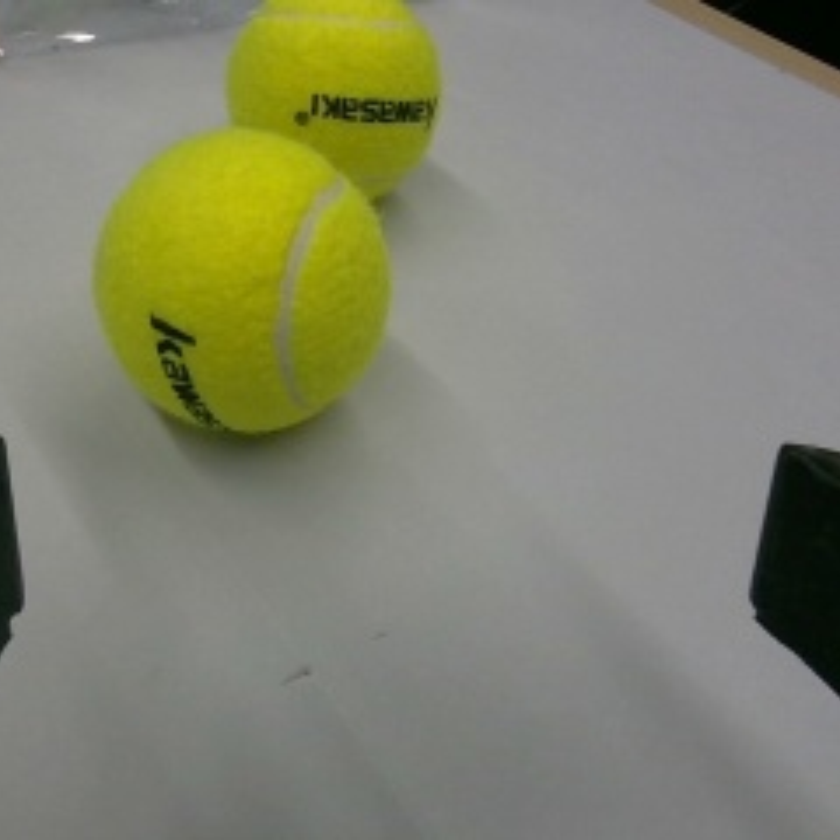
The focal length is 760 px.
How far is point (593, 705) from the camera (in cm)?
15.1
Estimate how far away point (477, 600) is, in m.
0.16
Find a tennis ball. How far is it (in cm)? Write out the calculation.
Position in the image: (243, 257)
Edge pixels: (241, 131), (241, 432)
Span in pixels = 432 - 131 = 301 px
Actual span ~ 6.2 cm
Distance from the camera = focal length * actual span / span in pixels = 760 * 6.2 / 301 = 15.7 cm
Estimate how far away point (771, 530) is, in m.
0.09
